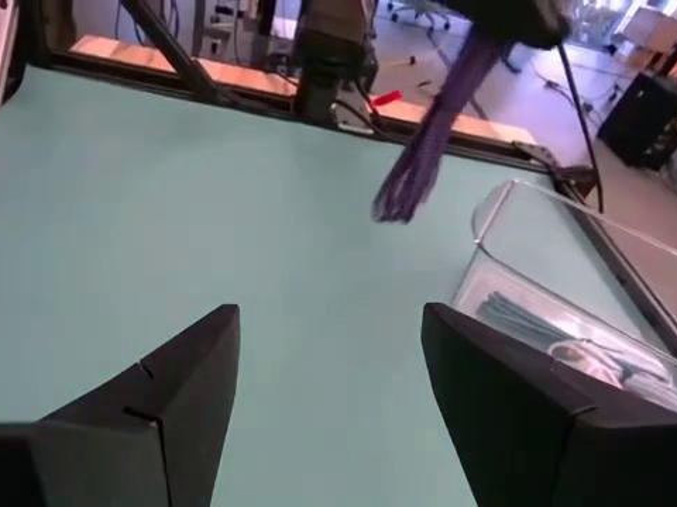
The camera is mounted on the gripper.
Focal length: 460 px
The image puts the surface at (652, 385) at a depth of 0.415 metres.
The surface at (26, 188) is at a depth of 0.398 metres.
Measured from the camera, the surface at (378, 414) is 0.332 metres away.
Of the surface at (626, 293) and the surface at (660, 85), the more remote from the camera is the surface at (660, 85).
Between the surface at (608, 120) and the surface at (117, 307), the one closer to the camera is the surface at (117, 307).
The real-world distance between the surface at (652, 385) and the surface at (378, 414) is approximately 0.253 metres.
